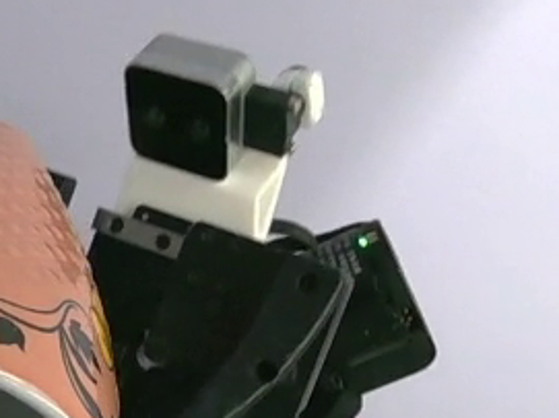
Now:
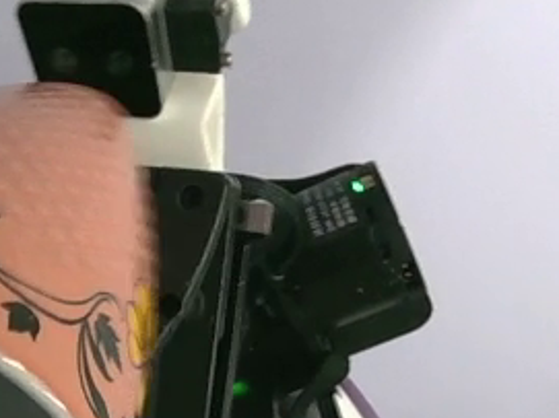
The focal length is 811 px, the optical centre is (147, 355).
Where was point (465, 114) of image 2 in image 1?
[453, 190]
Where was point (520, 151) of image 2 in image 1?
[505, 227]
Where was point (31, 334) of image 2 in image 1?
moved
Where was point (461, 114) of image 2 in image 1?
[449, 190]
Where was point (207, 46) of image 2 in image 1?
moved
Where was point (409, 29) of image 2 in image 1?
[403, 111]
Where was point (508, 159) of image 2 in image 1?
[493, 234]
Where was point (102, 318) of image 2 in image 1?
moved
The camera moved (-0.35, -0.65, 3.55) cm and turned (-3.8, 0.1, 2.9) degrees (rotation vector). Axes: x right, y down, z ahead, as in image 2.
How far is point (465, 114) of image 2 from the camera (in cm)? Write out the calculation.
In image 1: (453, 190)
Lens distortion: small
Corrected for the turn = (453, 190) rotated by (3.8, -0.1, -2.9) degrees = (446, 118)
Parallax in x = 446 - 465 = -19 px
Pixels from centre = 446 - 147 = 299 px
Depth = (focal length · move right - pixels from centre · move ahead) / parallax = (811 · (-0.35) - 299 · 3.55) / (-19) = (-283.85 - 1061.45) / (-19) = -1345.3 / (-19) = 70.8 cm
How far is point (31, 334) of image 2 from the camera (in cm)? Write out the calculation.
In image 1: it moved, so can't triangulate
Estimated depth ≈ 12.2 cm
